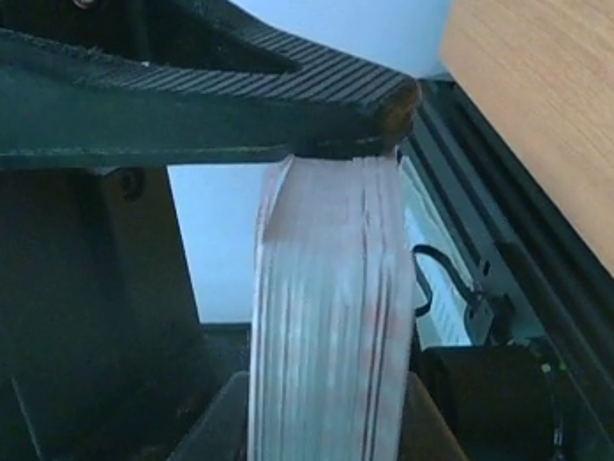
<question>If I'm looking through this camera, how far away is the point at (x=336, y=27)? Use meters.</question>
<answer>Roughly 0.536 meters</answer>
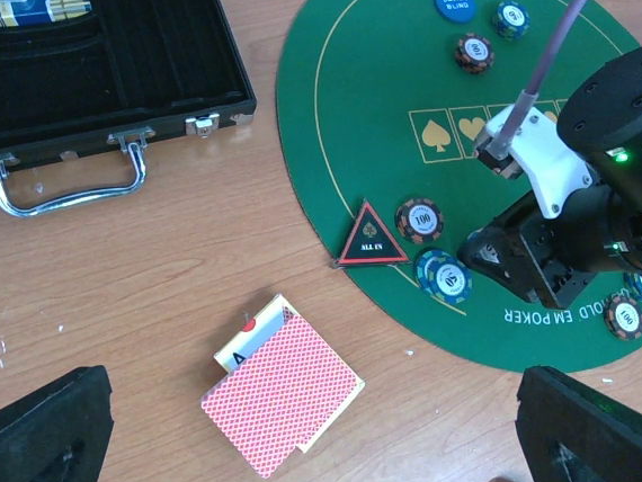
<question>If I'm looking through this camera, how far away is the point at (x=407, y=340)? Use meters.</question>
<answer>Roughly 0.364 meters</answer>
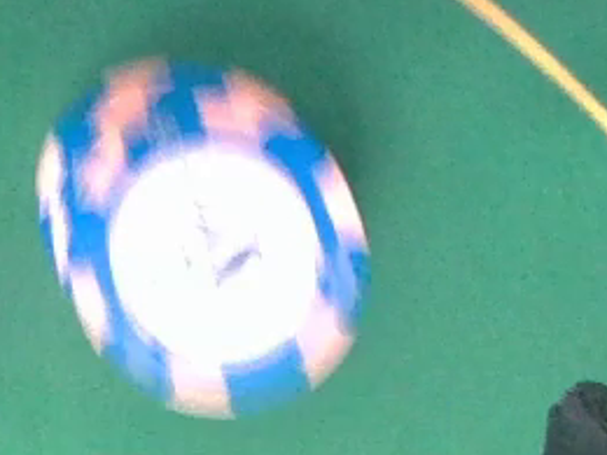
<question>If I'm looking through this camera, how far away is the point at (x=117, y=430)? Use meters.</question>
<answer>Roughly 0.142 meters</answer>
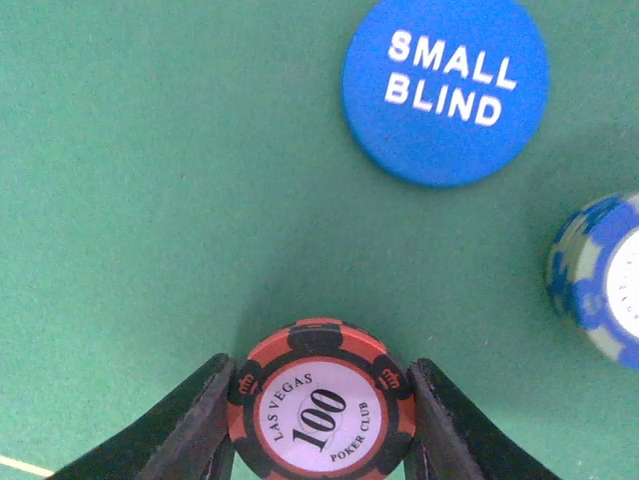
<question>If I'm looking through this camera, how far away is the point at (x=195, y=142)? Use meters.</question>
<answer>Roughly 0.096 meters</answer>
